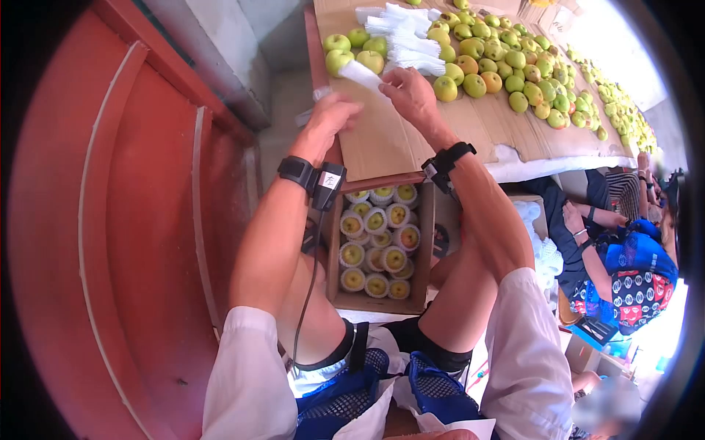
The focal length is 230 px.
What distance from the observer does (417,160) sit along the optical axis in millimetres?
415

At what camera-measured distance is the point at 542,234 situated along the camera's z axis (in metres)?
0.572

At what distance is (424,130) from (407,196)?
1.173 feet

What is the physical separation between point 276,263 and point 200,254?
0.990 ft

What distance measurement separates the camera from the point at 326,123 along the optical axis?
312 millimetres

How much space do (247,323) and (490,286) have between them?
0.372 metres

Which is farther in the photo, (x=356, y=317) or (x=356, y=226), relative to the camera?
(x=356, y=317)

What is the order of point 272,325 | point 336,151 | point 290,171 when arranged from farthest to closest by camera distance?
point 336,151, point 290,171, point 272,325

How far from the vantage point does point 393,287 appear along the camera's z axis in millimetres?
704

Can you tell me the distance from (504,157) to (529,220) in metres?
0.331

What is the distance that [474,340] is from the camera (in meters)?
0.362

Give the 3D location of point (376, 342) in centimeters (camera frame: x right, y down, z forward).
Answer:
(5.8, 26.1, 46.3)

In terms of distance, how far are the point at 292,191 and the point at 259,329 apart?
0.181m

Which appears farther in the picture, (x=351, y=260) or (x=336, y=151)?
(x=351, y=260)

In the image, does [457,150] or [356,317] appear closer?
[457,150]

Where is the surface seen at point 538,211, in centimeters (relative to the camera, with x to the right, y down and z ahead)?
(64.4, -5.8, 57.0)

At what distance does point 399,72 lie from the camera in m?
0.322

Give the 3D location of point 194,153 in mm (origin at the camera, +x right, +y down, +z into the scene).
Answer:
(-397, -190, 453)

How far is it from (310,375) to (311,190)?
1.214 ft

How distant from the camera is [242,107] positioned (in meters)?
0.678

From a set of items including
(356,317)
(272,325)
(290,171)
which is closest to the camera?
(272,325)

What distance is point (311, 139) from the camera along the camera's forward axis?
0.995 ft

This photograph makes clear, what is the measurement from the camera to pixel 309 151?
30.5cm
